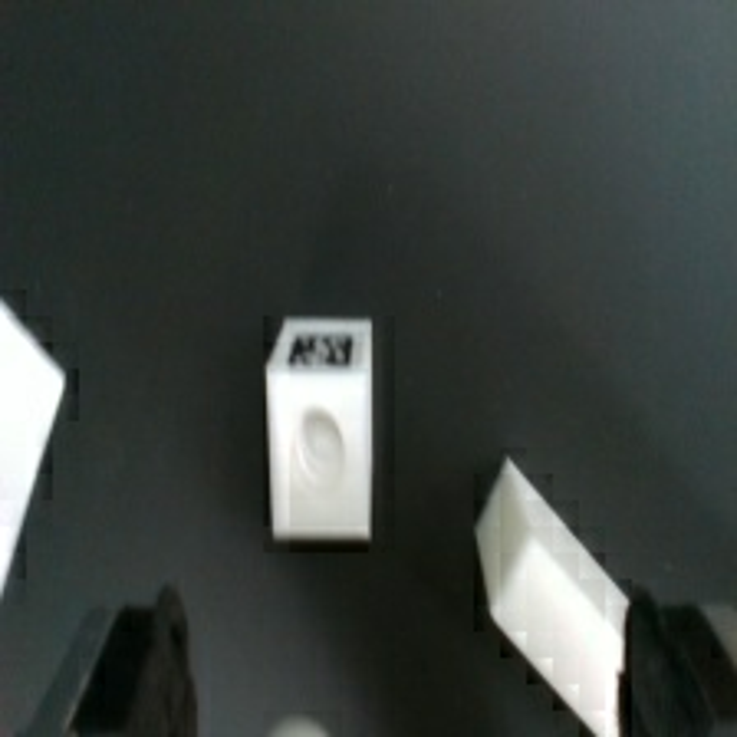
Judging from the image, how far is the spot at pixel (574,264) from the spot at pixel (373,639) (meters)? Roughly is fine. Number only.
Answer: 0.11
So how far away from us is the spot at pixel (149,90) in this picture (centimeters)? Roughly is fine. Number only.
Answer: 17
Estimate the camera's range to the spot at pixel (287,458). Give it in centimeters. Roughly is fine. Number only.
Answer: 16
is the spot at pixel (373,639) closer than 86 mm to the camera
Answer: Nope
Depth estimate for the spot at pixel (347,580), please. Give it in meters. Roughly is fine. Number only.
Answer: 0.20
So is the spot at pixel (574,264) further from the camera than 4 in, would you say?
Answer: Yep
